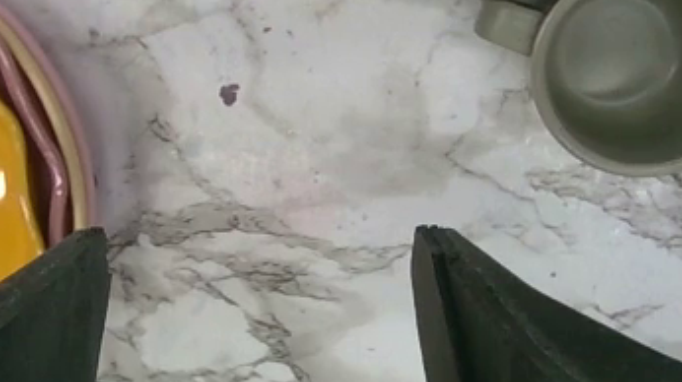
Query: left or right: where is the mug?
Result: right
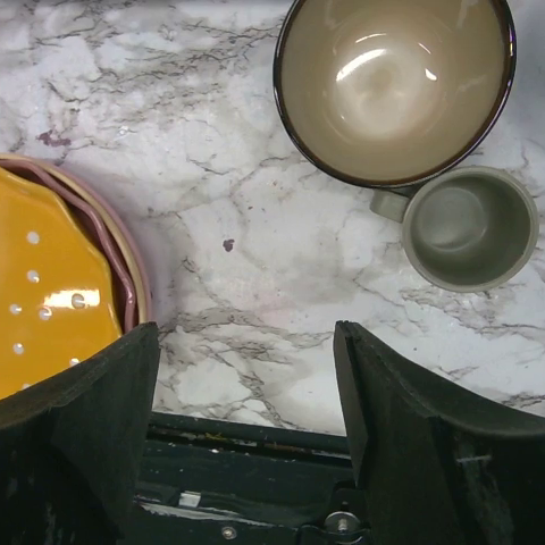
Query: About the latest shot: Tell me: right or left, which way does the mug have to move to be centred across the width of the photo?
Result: left
